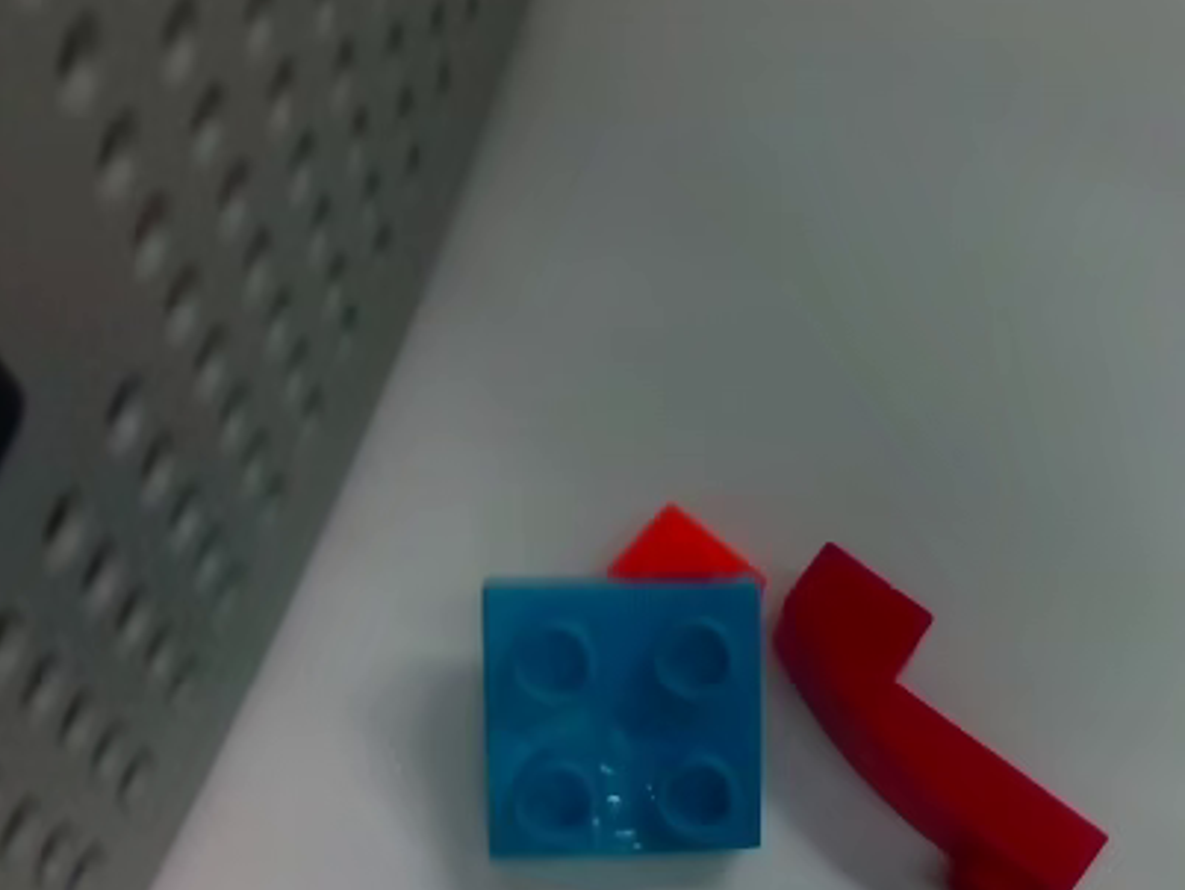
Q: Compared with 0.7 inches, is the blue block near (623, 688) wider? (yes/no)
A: yes
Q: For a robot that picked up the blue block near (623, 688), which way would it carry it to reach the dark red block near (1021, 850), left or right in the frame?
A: right
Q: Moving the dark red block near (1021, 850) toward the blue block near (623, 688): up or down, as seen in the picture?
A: up
